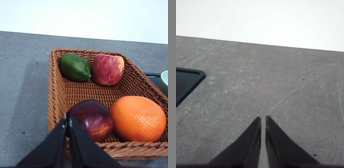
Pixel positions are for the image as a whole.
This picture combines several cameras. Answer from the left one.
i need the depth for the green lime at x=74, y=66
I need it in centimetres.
About 34.8 centimetres from the camera.
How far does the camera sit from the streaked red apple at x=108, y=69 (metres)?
Maybe 0.335 metres.
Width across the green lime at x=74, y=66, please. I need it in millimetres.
My estimate is 81 millimetres.
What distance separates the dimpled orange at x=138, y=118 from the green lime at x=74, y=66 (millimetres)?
I get 179 millimetres.
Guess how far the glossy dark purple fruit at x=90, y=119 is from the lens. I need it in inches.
I'd say 7.9 inches.
